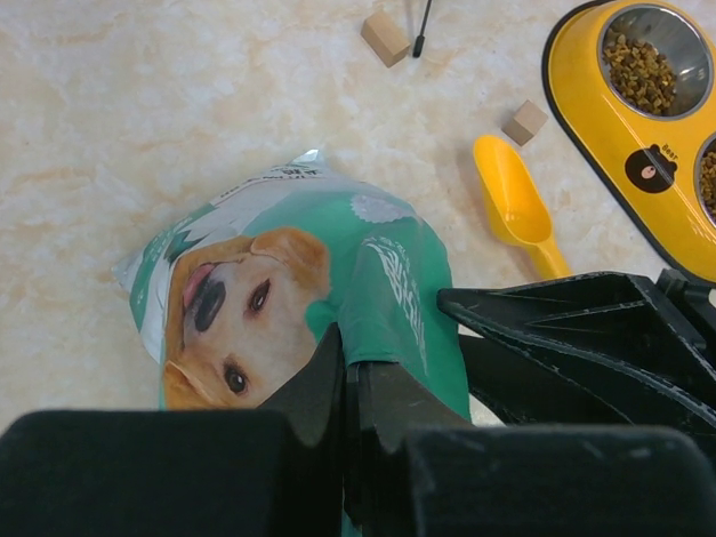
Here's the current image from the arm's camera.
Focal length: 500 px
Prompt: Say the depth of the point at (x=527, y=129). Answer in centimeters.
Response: Maybe 52.0 cm.

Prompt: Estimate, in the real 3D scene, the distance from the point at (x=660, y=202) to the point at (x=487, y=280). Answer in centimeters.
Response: They're about 21.0 cm apart.

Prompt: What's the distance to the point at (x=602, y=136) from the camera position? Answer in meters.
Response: 0.540 m or so.

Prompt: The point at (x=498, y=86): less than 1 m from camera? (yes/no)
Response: Yes

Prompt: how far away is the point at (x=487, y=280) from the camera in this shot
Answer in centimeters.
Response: Roughly 51.7 cm from the viewpoint.

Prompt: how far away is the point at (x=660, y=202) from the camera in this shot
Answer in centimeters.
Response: Maybe 53.0 cm.

